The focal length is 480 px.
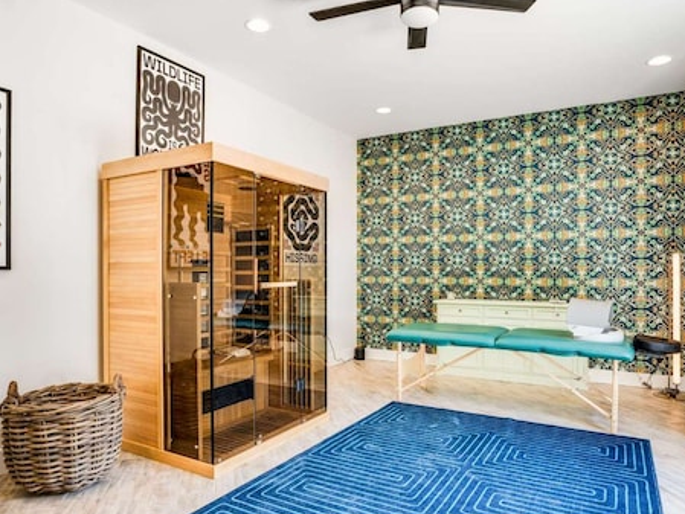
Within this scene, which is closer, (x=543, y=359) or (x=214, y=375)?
(x=214, y=375)

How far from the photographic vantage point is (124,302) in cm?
288

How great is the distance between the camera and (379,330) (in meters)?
5.82

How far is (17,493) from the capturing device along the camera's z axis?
2312 millimetres

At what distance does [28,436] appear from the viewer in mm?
2197

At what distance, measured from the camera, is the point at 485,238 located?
17.1ft

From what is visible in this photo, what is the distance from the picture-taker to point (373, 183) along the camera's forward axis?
594 cm

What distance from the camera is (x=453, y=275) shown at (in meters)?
5.35

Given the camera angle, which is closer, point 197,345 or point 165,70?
point 197,345

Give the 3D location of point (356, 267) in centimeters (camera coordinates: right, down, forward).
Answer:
(17, 14, 598)

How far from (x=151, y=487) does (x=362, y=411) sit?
1726mm

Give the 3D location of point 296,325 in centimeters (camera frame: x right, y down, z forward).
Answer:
(-32, 48, 333)

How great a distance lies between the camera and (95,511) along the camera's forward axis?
2.14 meters

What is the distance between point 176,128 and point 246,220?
1.20 m

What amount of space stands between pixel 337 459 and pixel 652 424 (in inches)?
91.3

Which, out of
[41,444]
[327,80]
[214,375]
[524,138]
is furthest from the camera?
[524,138]

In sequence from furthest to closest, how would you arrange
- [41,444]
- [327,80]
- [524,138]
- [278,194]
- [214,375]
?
[524,138] → [327,80] → [278,194] → [214,375] → [41,444]

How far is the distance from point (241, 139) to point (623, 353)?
338 cm

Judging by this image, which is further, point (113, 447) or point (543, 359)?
point (543, 359)

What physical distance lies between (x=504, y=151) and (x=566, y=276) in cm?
145

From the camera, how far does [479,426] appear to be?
10.9 ft

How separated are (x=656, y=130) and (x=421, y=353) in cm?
301

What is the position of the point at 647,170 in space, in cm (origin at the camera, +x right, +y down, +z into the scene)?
(286, -81, 454)
